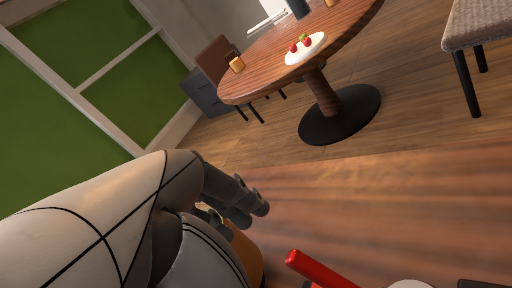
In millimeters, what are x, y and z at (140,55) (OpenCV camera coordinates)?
(-1929, -1478, 4533)

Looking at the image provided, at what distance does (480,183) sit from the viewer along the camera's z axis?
42.1 cm

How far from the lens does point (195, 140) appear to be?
4.036 m

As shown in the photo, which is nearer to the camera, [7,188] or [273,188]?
[273,188]

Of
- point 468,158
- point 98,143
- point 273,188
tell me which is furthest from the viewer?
point 98,143

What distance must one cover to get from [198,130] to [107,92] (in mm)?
1449

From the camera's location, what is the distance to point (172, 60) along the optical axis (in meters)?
4.955

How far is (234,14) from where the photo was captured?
465.7cm

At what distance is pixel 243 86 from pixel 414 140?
1068mm

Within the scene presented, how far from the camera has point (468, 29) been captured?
46.45 inches

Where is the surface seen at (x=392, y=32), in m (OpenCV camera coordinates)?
(1.359, -1.110, 2.702)

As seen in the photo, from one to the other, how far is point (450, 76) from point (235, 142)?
205.7cm

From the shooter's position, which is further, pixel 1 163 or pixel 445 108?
pixel 1 163

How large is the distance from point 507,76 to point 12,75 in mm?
4764

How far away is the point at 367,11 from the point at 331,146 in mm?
943

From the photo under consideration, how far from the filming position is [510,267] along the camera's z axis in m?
0.331

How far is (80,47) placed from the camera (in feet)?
12.814

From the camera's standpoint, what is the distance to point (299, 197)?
25.26 inches

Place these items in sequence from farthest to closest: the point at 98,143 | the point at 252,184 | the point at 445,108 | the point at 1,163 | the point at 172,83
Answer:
the point at 172,83
the point at 98,143
the point at 1,163
the point at 445,108
the point at 252,184

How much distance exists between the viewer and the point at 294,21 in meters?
2.122

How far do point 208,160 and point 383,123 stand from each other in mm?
2004

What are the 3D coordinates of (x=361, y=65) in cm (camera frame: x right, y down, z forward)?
(101.3, -75.4, 260.7)

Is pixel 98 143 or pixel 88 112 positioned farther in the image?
pixel 98 143
